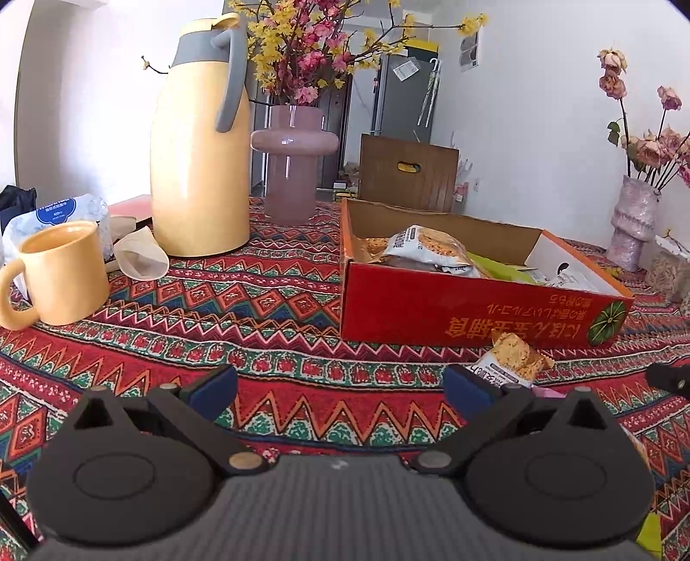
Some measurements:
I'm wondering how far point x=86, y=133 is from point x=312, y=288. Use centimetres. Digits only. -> 324.4
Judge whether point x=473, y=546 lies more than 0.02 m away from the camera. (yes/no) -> Yes.
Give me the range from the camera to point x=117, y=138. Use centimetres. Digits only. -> 210.4
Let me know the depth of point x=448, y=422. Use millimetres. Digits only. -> 191
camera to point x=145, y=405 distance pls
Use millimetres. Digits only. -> 78
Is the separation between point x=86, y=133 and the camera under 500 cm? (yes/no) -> Yes.
